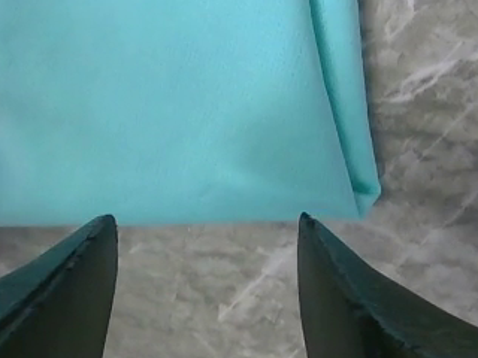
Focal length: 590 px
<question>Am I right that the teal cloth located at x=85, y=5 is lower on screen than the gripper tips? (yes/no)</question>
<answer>No.</answer>
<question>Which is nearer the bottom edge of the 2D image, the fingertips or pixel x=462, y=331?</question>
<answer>Pixel x=462, y=331.</answer>
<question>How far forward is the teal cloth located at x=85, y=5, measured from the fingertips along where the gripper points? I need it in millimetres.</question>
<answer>84</answer>
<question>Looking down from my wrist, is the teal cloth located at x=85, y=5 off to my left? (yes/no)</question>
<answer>Yes.</answer>
